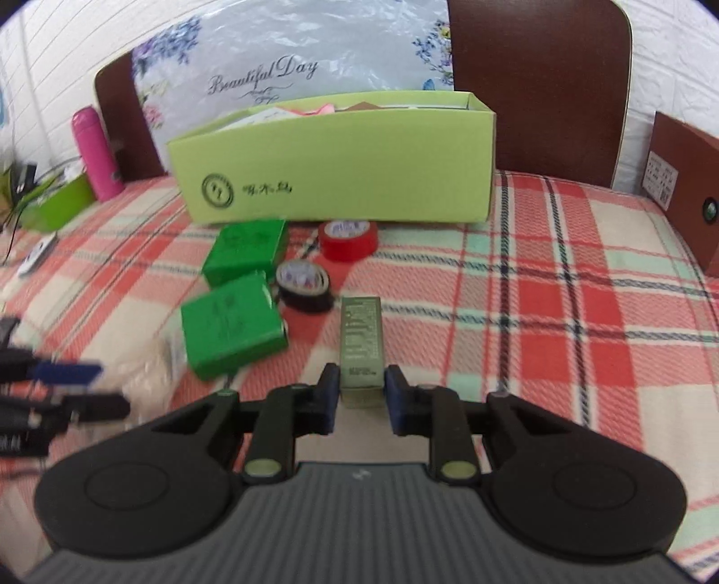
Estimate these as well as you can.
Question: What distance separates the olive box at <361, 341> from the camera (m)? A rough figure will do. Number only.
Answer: 0.14

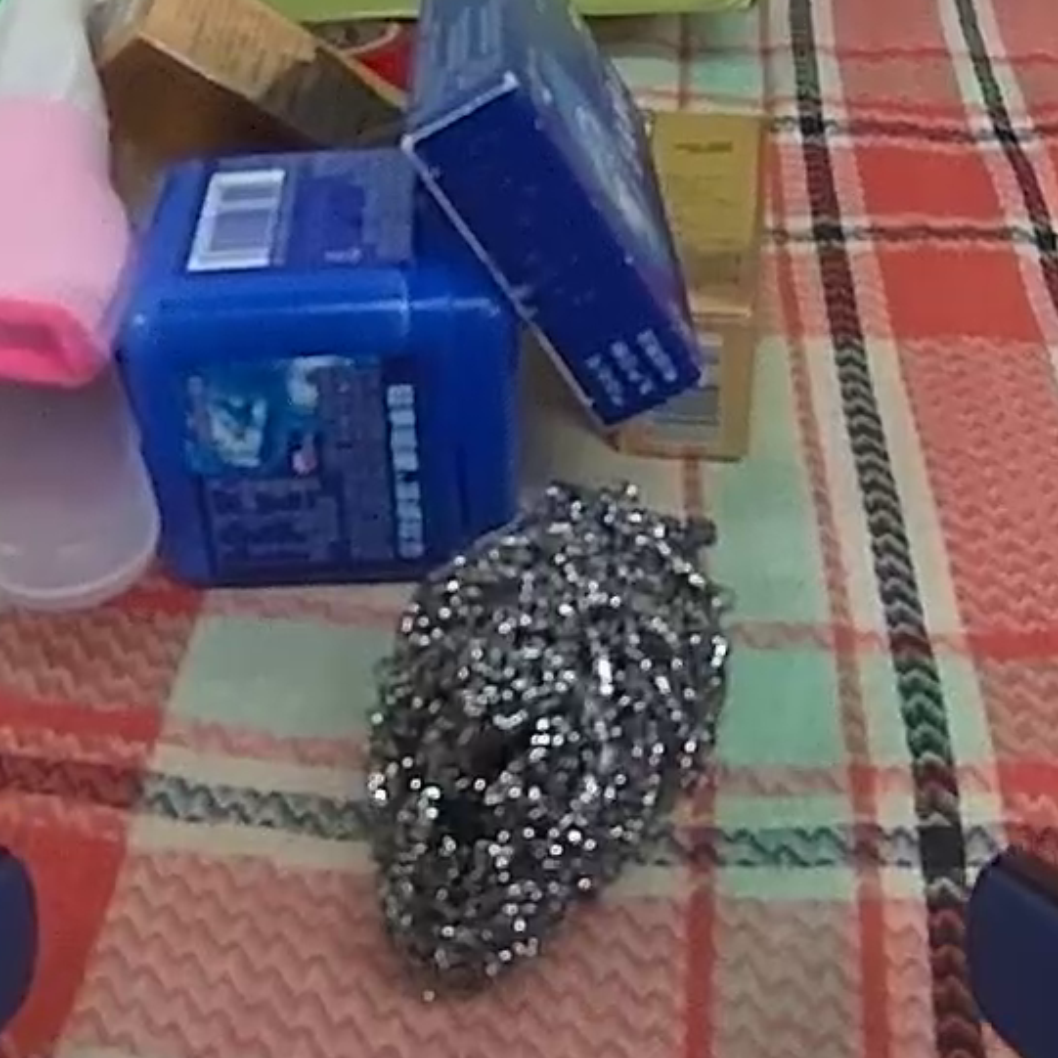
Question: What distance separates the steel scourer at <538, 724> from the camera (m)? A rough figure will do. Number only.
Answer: 0.17

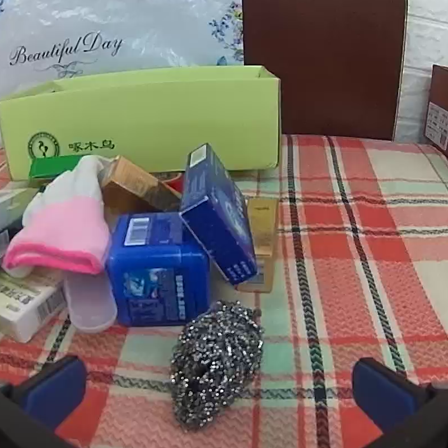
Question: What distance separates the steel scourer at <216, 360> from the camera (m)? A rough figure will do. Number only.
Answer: 0.19

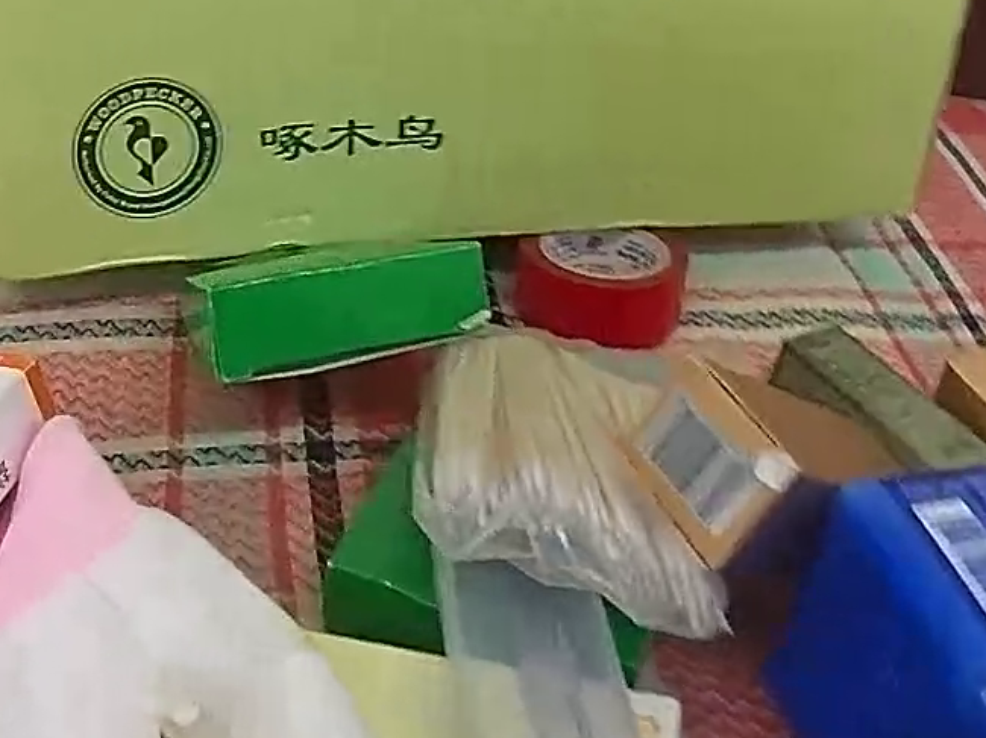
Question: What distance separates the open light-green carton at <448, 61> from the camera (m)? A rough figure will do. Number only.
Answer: 0.26

